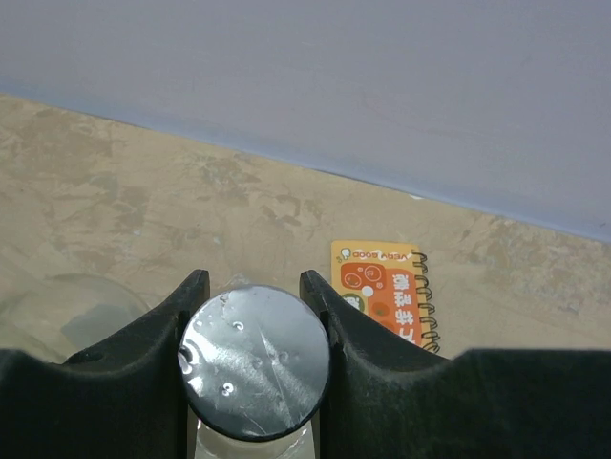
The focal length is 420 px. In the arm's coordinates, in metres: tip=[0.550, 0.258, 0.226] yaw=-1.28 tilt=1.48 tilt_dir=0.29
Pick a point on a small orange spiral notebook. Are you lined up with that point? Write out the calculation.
Small orange spiral notebook: at (382, 287)
Going straight down, the gripper lands at: (256, 400)
Gap right in the picture ≈ 0.108 m
Gap up in the picture ≈ 0.089 m
Picture right, in the arm's axes = (cos(yaw), sin(yaw)) = (cos(-1.28), sin(-1.28)) = (0.287, -0.958)
Picture up, in the arm's axes = (-sin(yaw), cos(yaw)) = (0.958, 0.287)
Move = gap right × picture right + gap up × picture up = 0.108 × (0.287, -0.958) + 0.089 × (0.958, 0.287) = (0.116, -0.078) m
Target = tip + move = (0.550, 0.258) + (0.116, -0.078) = (0.666, 0.180) m
Length of the move = √(0.116² + (-0.078)²) = 0.140 m
Lined up (within 0.02 m)? 0.140 ≥ 0.02, so no
